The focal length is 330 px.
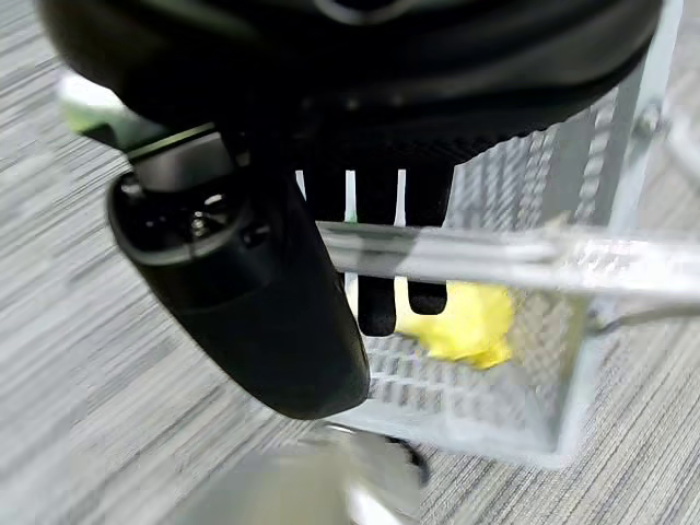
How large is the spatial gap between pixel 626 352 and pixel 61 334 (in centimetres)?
103.8

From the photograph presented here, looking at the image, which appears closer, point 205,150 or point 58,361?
point 205,150

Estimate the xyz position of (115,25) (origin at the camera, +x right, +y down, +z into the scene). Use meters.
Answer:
(-0.029, -0.031, 0.041)

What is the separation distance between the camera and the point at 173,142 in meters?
0.053

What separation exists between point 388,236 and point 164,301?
0.212 ft

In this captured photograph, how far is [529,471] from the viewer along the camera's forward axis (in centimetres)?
53.1

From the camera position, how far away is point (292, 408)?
0.087 metres

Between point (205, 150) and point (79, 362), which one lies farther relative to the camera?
point (79, 362)

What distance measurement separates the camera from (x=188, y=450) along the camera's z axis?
0.540 metres

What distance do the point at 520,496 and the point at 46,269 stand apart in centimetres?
96.4

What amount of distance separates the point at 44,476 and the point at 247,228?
2.449ft

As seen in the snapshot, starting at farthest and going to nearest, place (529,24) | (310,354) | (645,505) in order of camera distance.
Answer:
(645,505) → (310,354) → (529,24)

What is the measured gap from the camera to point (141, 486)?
1.709 ft

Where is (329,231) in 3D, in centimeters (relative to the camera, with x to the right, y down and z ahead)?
(-0.6, -1.3, 10.5)

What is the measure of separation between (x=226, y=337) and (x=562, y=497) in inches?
26.28

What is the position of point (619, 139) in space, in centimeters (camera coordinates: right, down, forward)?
(14.9, -7.4, 18.2)

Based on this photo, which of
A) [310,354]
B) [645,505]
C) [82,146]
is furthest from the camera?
[82,146]

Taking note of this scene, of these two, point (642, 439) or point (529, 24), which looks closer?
point (529, 24)

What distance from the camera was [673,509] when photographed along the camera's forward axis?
1.666 ft

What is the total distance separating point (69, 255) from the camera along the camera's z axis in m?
0.685

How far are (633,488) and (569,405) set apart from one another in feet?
1.629

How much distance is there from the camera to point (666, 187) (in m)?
0.743

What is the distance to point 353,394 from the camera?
0.093 metres
